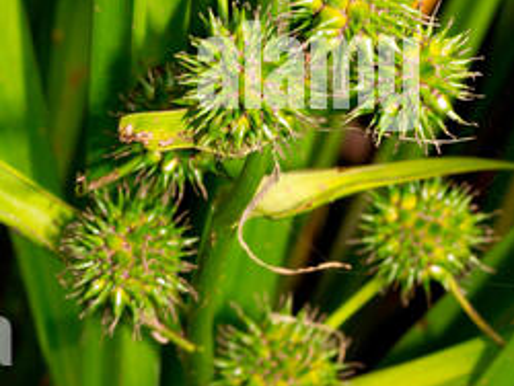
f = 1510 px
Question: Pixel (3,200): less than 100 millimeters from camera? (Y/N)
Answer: N

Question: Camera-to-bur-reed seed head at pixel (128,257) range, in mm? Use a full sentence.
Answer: The distance from the camera to the bur-reed seed head at pixel (128,257) is 235 millimeters.

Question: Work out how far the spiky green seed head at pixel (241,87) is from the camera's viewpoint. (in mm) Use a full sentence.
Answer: The distance from the camera to the spiky green seed head at pixel (241,87) comes out to 198 millimeters.

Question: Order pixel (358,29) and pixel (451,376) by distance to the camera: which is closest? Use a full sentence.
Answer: Looking at pixel (358,29) and pixel (451,376), what sits nearer the lens is pixel (358,29).

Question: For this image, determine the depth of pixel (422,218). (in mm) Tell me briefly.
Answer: The distance from the camera to pixel (422,218) is 273 millimeters.

